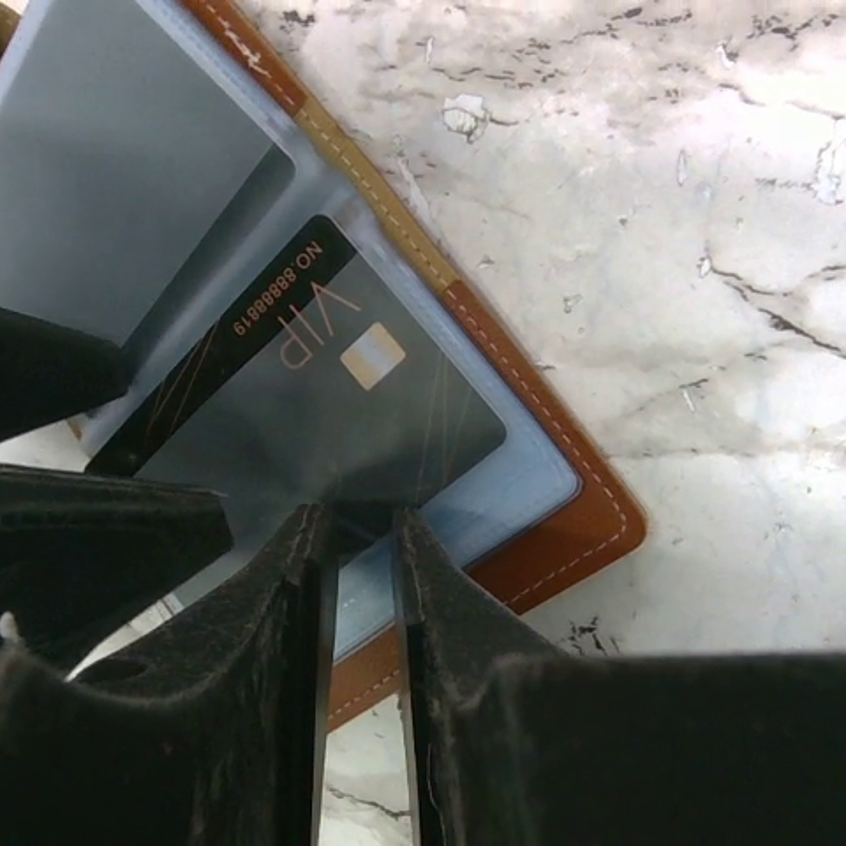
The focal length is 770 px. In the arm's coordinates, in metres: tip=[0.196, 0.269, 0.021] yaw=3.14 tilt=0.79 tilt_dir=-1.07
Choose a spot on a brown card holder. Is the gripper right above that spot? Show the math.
Brown card holder: pixel (591, 529)
Where the gripper would land: (367, 521)
Error right in the picture ~ 0.042 m
Error up in the picture ~ 0.002 m
Picture right, in the arm's axes = (cos(yaw), sin(yaw)) = (cos(3.14), sin(3.14)) = (-1.000, 0.002)
Picture up, in the arm's axes = (-sin(yaw), cos(yaw)) = (-0.002, -1.000)
Move = error right * picture right + error up * picture up = 0.042 * (-1.000, 0.002) + 0.002 * (-0.002, -1.000) = (-0.042, -0.002) m
New position = tip + move = (0.196, 0.269) + (-0.042, -0.002) = (0.154, 0.267) m
Distance to move = sqrt((-0.042)**2 + (-0.002)**2) = 0.042 m
Lined up (within 0.02 m)? 0.042 >= 0.02, so no
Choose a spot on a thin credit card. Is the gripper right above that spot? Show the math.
Thin credit card: pixel (316, 406)
Where the gripper would land: (367, 521)
Error right in the picture ~ -0.011 m
Error up in the picture ~ 0.022 m
Picture right, in the arm's axes = (cos(yaw), sin(yaw)) = (cos(3.14), sin(3.14)) = (-1.000, 0.002)
Picture up, in the arm's axes = (-sin(yaw), cos(yaw)) = (-0.002, -1.000)
Move = error right * picture right + error up * picture up = -0.011 * (-1.000, 0.002) + 0.022 * (-0.002, -1.000) = (0.011, -0.022) m
New position = tip + move = (0.196, 0.269) + (0.011, -0.022) = (0.207, 0.247) m
Distance to move = sqrt(0.011**2 + (-0.022)**2) = 0.025 m
Lined up (within 0.02 m)? 0.025 >= 0.02, so no
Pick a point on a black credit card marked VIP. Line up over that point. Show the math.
Black credit card marked VIP: pixel (316, 254)
Where the gripper would land: (367, 521)
Error right in the picture ~ -0.009 m
Error up in the picture ~ 0.051 m
Picture right, in the arm's axes = (cos(yaw), sin(yaw)) = (cos(3.14), sin(3.14)) = (-1.000, 0.002)
Picture up, in the arm's axes = (-sin(yaw), cos(yaw)) = (-0.002, -1.000)
Move = error right * picture right + error up * picture up = -0.009 * (-1.000, 0.002) + 0.051 * (-0.002, -1.000) = (0.009, -0.051) m
New position = tip + move = (0.196, 0.269) + (0.009, -0.051) = (0.205, 0.218) m
Distance to move = sqrt(0.009**2 + (-0.051)**2) = 0.052 m
Lined up to begin with (within 0.02 m)? 0.052 >= 0.02, so no
